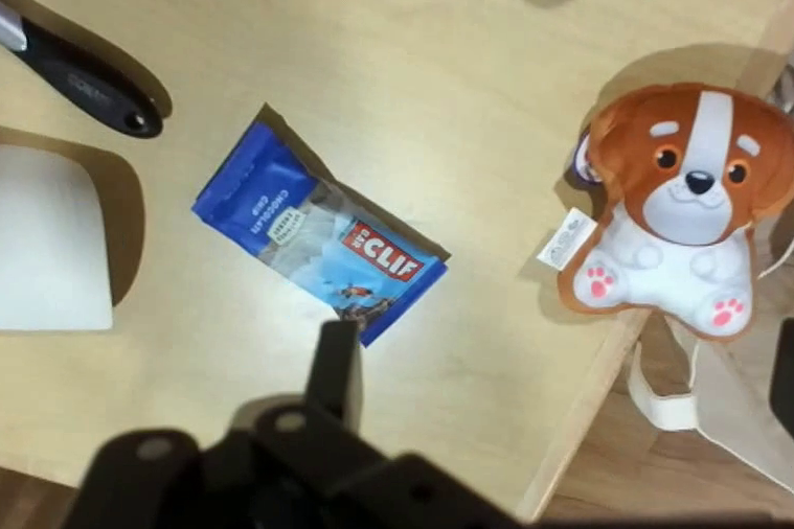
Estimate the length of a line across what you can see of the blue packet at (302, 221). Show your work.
Physical span ≈ 13.5 cm
Opposite edges: (225, 162), (411, 305)
Span in the image = √((411 - 225)² + (305 - 162)²) = 235 px
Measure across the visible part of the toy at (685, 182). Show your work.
Physical span ≈ 11.5 cm
Opposite edges: (659, 308), (706, 86)
Span in the image = √((706 - 659)² + (308 - 86)²) = 227 px
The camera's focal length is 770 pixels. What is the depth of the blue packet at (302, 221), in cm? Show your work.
Distance = focal length · physical span / span in the image = 770 · 13.5 / 235 = 44.2 cm
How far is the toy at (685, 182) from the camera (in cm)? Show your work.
Distance = focal length · physical span / span in the image = 770 · 11.5 / 227 = 39.0 cm
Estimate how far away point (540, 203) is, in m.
0.444
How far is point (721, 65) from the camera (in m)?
0.407
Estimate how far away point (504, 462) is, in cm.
52.9
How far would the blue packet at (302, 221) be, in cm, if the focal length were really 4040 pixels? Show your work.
Distance = focal length · physical span / span in the image = 4040 · 13.5 / 235 = 232.1 cm
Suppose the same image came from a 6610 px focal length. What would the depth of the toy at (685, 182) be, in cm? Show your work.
Distance = focal length · physical span / span in the image = 6610 · 11.5 / 227 = 334.9 cm
